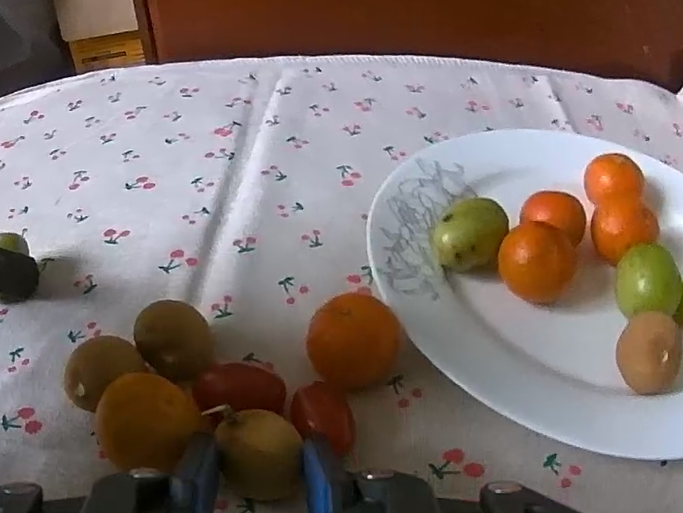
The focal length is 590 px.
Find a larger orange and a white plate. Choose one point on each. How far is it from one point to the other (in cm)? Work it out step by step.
Larger orange: at (355, 332), depth ≈ 19.0 cm
White plate: at (538, 364), depth ≈ 19.1 cm
Offset in the image plane ≈ 6.9 cm
Depth offset = 19.1 − 19.0 = 0.1 cm
Distance = √(offset in the image plane² + depth offset²) = √(6.9² + 0.1²) = 6.9 cm
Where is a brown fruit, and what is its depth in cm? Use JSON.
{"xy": [648, 350], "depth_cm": 16.6}
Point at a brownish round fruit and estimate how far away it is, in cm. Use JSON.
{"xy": [98, 361], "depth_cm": 19.0}
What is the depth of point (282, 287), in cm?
23.8
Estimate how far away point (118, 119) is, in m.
0.367
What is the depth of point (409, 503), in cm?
8.5
